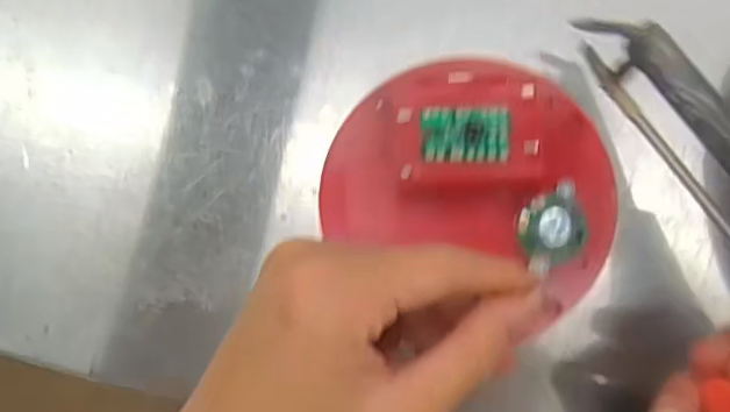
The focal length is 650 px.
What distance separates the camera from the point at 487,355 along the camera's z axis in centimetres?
20.9

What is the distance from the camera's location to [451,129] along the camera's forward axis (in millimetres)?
268

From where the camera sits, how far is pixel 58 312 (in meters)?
0.668

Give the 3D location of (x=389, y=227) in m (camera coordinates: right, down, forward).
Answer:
(0.011, 0.009, 0.282)

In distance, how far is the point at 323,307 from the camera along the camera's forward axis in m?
0.184

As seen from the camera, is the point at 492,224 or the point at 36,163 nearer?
the point at 492,224

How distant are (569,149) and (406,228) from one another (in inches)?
2.96

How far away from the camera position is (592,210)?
0.892 feet

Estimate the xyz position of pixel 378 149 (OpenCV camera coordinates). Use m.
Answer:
(0.006, -0.024, 0.280)

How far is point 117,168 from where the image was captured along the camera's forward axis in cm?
68.8

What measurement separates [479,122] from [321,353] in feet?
0.416

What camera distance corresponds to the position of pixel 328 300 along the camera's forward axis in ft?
0.603

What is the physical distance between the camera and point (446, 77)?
27.4 centimetres

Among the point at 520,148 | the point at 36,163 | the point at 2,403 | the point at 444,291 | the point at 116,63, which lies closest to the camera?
the point at 444,291

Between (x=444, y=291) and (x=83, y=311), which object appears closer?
(x=444, y=291)

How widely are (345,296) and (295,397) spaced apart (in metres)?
0.032

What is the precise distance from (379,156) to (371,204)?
0.069ft

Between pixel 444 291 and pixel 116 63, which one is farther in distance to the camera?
pixel 116 63

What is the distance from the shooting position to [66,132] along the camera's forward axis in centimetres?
61.1

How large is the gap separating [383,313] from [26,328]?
0.556m

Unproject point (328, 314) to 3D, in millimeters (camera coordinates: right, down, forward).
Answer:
(-10, 31, 184)

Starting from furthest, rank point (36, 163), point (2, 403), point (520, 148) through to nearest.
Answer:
point (2, 403) → point (36, 163) → point (520, 148)

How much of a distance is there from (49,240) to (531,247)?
0.544 m
